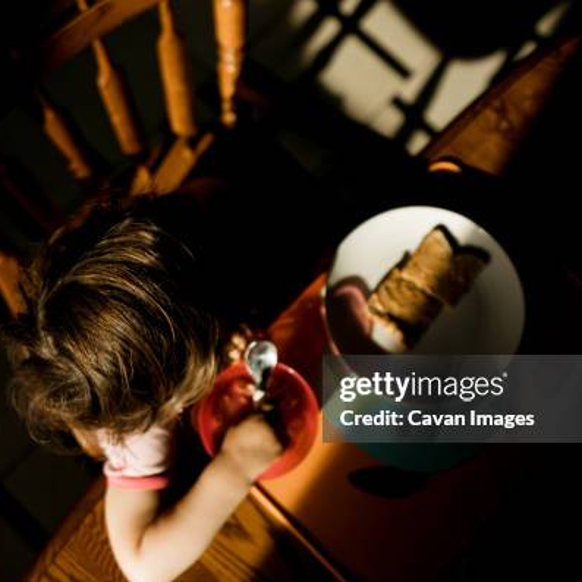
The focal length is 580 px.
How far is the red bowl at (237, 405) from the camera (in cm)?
75.8
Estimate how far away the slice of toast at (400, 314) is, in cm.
73.6
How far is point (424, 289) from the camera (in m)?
0.753
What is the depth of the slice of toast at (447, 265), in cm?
73.9
